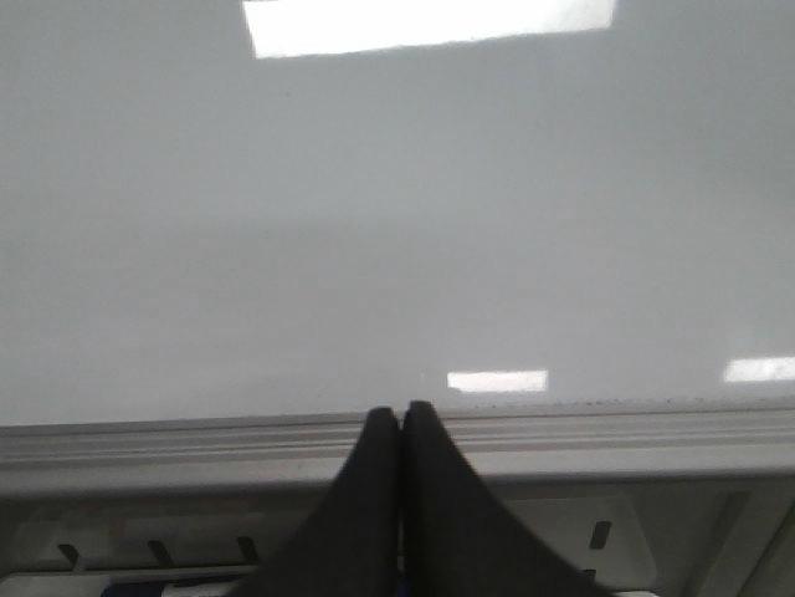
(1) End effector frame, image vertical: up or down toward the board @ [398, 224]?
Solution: up
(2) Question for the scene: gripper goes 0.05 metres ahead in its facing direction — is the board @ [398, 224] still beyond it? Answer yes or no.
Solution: yes
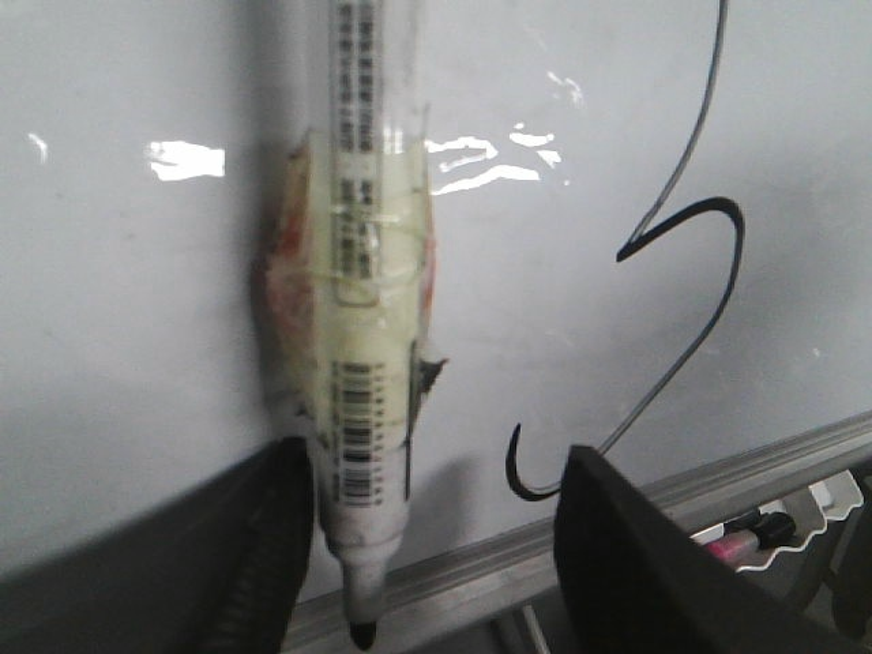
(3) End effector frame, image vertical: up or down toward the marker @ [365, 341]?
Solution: up
